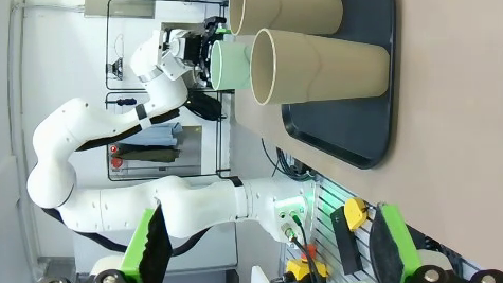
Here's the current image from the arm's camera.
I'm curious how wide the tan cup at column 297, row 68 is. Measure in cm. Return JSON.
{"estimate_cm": 7.1}
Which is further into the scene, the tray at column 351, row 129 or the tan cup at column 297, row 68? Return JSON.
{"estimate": "tray"}
